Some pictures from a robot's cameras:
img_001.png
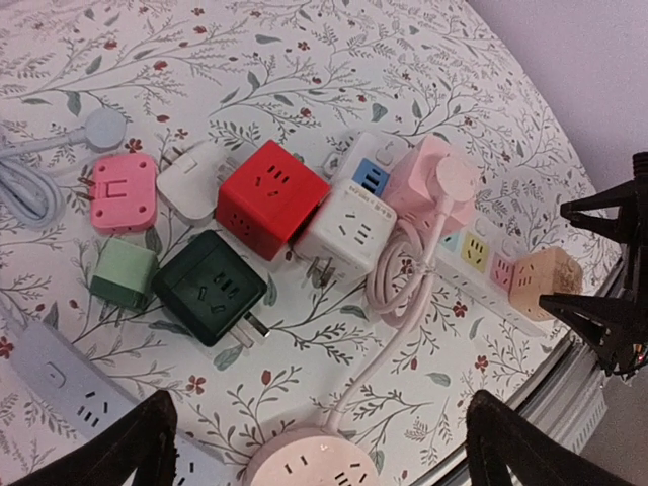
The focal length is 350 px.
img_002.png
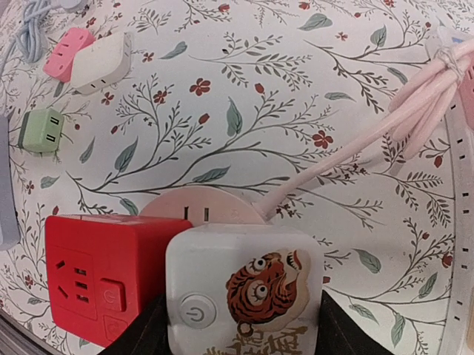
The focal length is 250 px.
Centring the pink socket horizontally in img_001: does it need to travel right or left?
right
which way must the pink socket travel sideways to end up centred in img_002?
right
